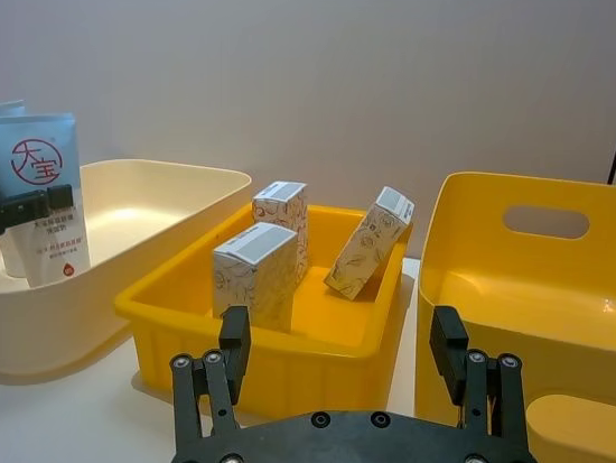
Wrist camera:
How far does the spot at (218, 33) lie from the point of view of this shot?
52.5 cm

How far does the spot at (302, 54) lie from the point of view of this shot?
49.7 cm

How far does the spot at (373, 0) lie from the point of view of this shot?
44.9 cm

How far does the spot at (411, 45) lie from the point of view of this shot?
45.1 cm

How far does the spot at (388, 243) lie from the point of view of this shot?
39.2 cm

